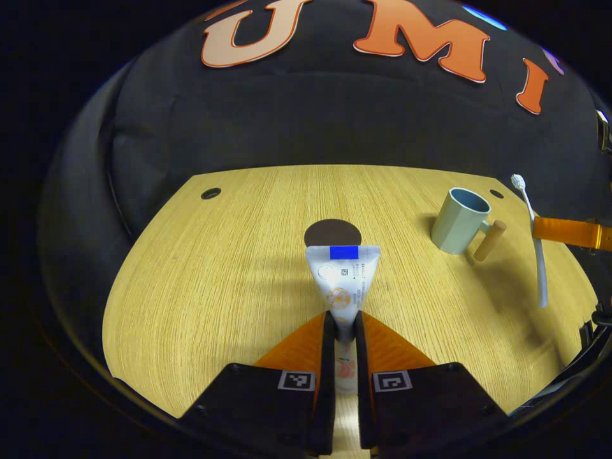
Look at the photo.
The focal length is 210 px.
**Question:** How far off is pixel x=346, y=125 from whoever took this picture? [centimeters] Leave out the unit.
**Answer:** 58.1

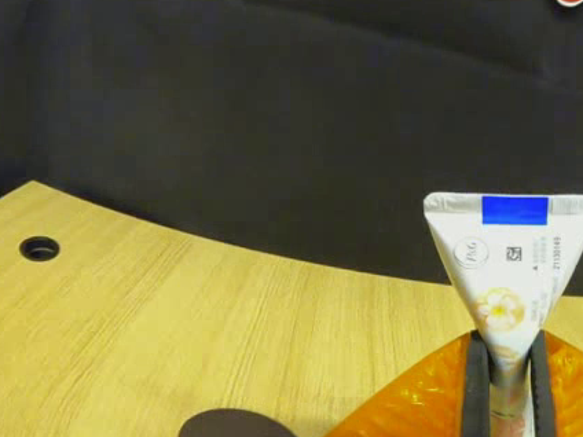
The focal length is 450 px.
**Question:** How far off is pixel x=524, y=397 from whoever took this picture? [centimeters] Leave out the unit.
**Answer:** 11.7

